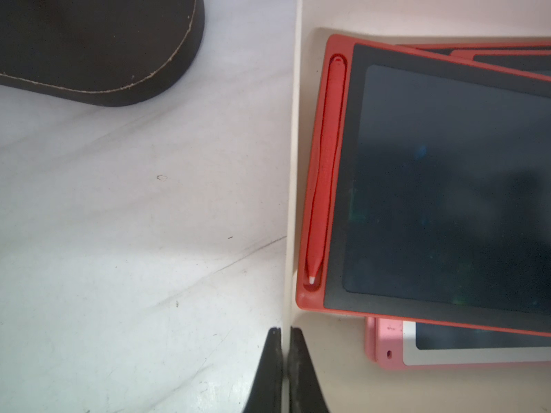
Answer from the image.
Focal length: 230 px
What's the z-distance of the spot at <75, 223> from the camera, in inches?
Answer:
about 5.9 inches
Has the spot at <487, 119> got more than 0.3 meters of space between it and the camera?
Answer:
nope
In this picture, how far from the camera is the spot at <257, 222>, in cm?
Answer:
about 15.5 centimeters
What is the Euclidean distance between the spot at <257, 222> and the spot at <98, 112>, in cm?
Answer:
about 12.3 centimeters
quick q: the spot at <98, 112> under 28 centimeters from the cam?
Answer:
yep
